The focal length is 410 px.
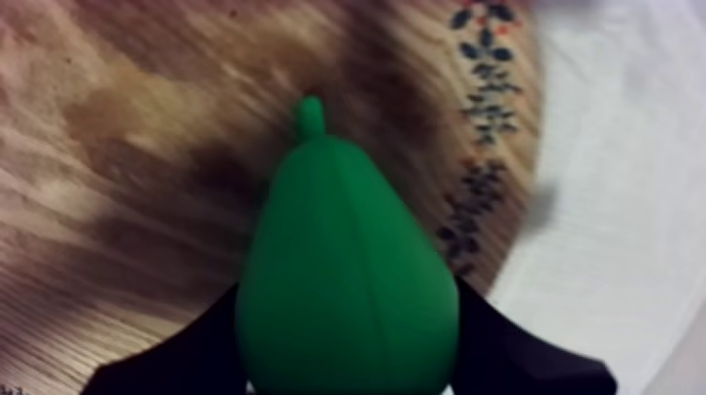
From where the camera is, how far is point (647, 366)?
232 mm

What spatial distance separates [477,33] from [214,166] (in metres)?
0.09

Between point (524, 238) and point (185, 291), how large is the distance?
0.13m

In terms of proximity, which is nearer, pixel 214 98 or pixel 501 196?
pixel 214 98

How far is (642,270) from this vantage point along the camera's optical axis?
0.18 metres

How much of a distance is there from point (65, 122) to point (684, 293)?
1.105 feet

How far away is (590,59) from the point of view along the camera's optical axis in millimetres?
129

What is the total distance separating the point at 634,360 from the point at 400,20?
264 mm

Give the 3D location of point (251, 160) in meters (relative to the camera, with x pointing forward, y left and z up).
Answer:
(0.122, 0.035, 0.012)

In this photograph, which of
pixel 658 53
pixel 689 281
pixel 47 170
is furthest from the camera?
pixel 689 281

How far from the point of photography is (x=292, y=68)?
0.371ft

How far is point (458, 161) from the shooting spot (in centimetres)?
13.0

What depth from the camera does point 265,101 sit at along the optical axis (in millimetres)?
116

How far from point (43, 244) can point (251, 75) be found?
101 mm

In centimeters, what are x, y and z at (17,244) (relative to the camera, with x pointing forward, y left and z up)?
(11.4, 13.3, -1.7)

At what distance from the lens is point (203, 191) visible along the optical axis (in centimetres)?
12.3

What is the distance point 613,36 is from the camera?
126mm

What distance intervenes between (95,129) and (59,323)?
8.7 cm

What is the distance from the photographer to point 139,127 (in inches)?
4.36

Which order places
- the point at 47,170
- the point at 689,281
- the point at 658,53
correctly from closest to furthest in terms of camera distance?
the point at 47,170 → the point at 658,53 → the point at 689,281

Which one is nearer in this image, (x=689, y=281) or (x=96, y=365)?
(x=96, y=365)

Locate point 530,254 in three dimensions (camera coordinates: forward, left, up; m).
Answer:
(0.159, -0.069, -0.023)

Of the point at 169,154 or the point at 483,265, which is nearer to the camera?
the point at 169,154
